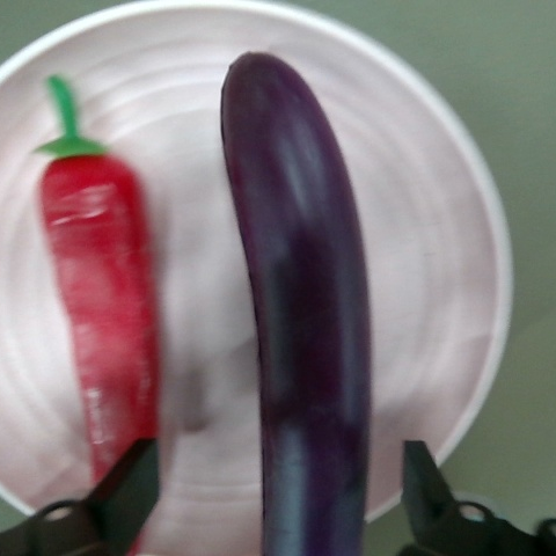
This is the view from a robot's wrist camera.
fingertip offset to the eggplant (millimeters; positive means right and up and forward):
[8, 57, -34]
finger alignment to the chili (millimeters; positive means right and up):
[-59, 58]
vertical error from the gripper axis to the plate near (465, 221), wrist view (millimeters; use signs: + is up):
85
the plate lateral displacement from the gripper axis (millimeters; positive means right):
69
